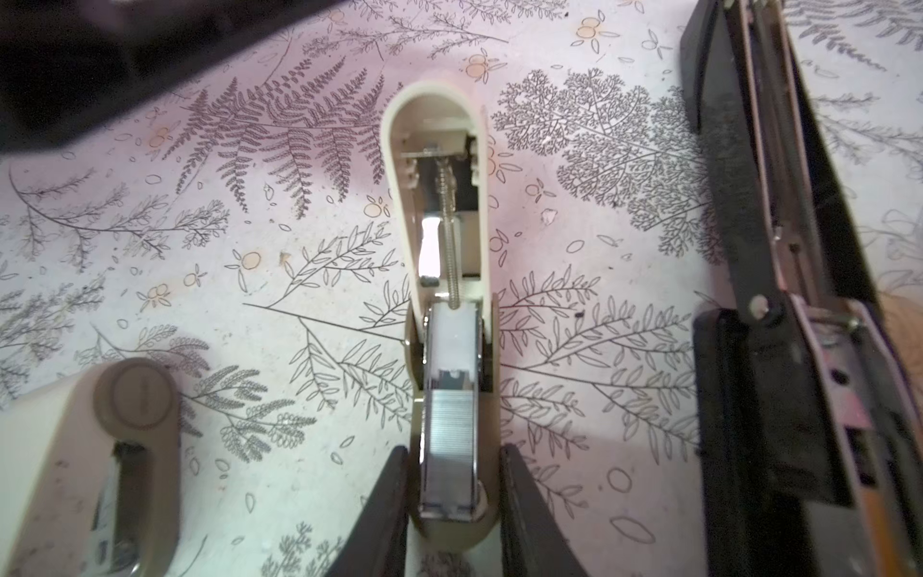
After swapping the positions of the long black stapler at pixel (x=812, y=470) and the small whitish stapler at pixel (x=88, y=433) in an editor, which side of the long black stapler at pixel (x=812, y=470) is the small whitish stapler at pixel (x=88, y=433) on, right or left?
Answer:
Right.
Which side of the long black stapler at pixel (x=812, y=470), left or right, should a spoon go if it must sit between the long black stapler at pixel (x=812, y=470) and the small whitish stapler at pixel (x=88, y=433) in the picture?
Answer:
Left.
